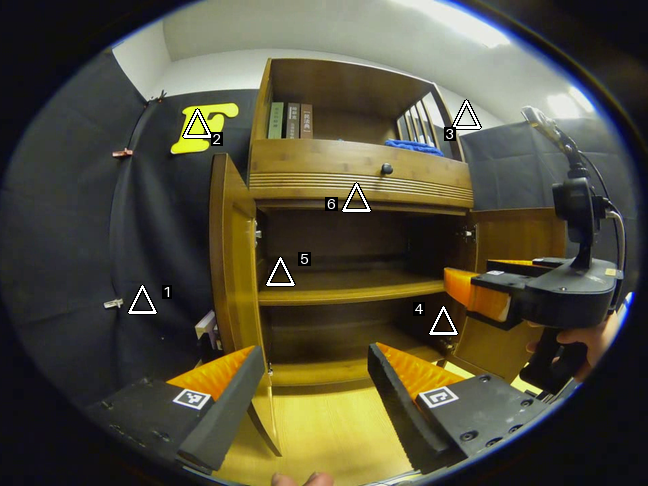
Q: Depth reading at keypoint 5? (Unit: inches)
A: around 28.2 inches
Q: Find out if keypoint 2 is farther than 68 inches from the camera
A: nope
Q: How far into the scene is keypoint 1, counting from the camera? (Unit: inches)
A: around 24.8 inches
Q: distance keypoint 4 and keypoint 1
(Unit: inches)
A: around 44.2 inches
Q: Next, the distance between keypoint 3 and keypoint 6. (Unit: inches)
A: around 70.1 inches
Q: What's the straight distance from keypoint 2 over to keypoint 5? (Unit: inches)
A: around 32.6 inches
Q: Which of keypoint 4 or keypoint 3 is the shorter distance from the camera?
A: keypoint 4
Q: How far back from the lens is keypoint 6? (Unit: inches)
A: around 16.2 inches
